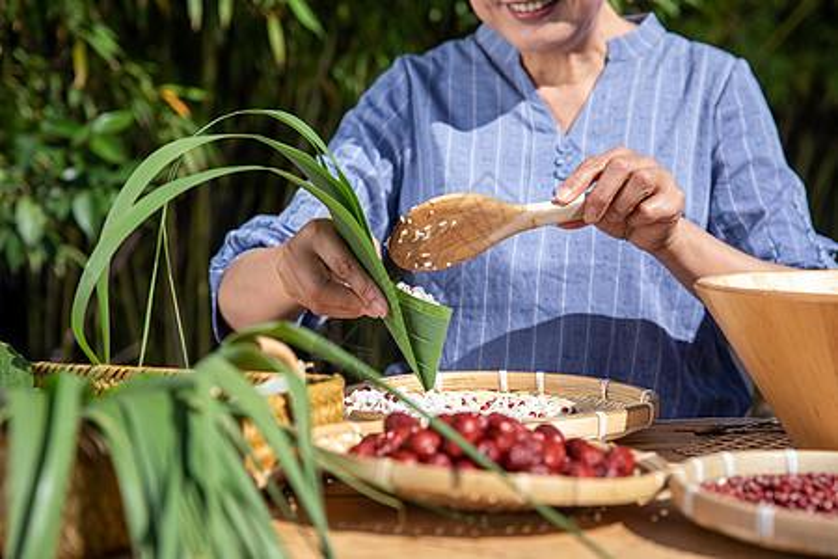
Report the depth value at the pile of red date at (496,446). Use a full sentence.

The photo places the pile of red date at (496,446) at a depth of 1142 mm.

Please identify which of the round woven tray at (492,483) and the wooden spoon at (466,228) is nearest the camera. Use a full sentence.

Of the round woven tray at (492,483) and the wooden spoon at (466,228), the shallower in depth is the round woven tray.

How far is the point at (202,453) from me, looking through this camera? Use a full sentence.

Relative to the camera, the point at (202,453) sits at a depth of 1006 mm.

